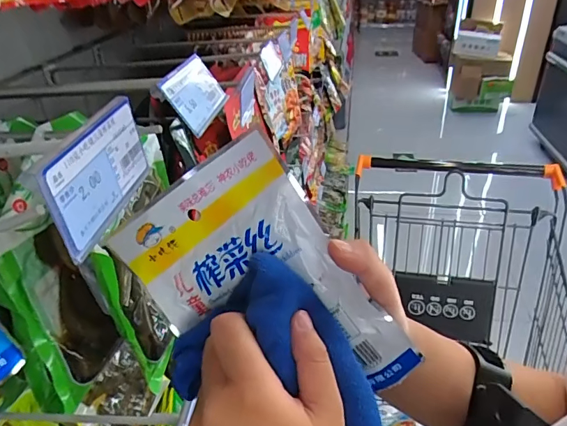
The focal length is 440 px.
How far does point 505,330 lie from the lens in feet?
3.454

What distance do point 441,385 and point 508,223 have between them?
32.37 inches

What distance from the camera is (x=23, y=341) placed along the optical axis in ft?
1.166

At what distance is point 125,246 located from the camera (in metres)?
0.275

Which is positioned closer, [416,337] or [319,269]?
[319,269]

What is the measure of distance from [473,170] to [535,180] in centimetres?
13.5

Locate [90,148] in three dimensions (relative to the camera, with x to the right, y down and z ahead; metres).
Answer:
(-0.082, -0.027, 0.187)

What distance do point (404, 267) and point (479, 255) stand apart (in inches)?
6.82

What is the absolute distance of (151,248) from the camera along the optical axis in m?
0.272

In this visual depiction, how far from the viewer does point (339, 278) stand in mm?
253

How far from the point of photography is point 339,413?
220 mm

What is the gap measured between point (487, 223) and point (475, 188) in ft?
0.274

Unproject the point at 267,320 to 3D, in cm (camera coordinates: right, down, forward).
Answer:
(-0.8, 5.5, 22.7)

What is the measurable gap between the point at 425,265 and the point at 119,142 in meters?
0.975

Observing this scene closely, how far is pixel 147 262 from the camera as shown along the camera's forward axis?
27.6cm

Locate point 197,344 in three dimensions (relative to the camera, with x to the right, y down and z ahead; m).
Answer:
(-0.051, 0.079, 0.263)

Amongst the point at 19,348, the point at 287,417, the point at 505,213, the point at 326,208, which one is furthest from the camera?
the point at 326,208

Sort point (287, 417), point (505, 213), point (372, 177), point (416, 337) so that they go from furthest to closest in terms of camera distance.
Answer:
point (372, 177) → point (505, 213) → point (416, 337) → point (287, 417)

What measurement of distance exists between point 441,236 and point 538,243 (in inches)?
8.20

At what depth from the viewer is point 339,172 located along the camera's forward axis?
258.8 cm

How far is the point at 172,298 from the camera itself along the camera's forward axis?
281 mm

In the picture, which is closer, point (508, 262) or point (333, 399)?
point (333, 399)

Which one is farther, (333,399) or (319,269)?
(319,269)
